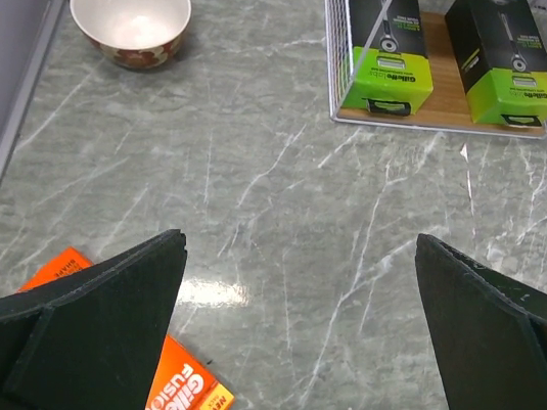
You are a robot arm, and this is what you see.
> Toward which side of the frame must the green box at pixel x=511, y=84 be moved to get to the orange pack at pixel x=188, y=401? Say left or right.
Left.
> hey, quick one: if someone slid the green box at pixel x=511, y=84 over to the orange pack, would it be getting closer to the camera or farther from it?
Closer.
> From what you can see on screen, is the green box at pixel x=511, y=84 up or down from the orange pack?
Up.
